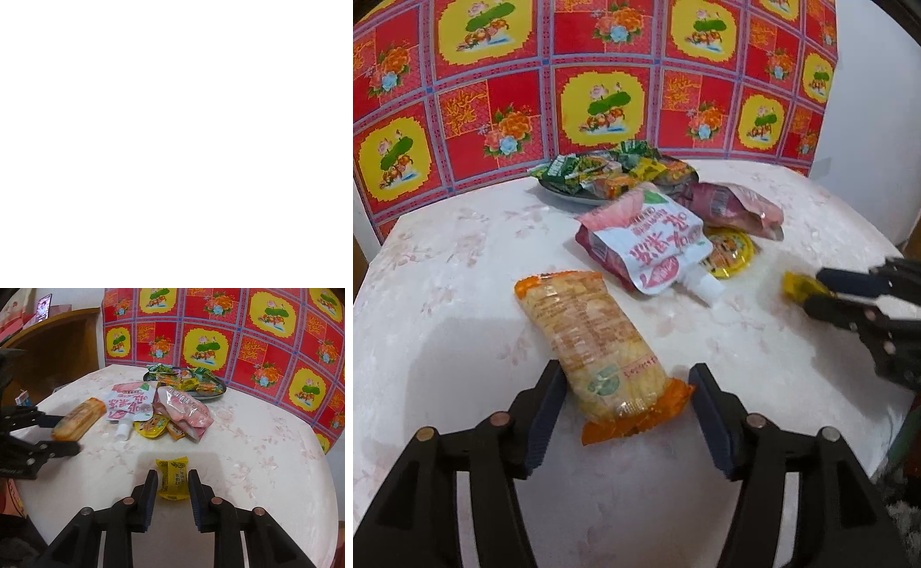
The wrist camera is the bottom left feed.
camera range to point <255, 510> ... 6.1 cm
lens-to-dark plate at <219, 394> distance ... 24.0 cm
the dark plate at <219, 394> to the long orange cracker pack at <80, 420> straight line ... 22.4 cm
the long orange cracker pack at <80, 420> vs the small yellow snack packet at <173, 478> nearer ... the small yellow snack packet
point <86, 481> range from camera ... 11.7 cm
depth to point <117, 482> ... 12.3 cm
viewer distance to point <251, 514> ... 6.2 cm
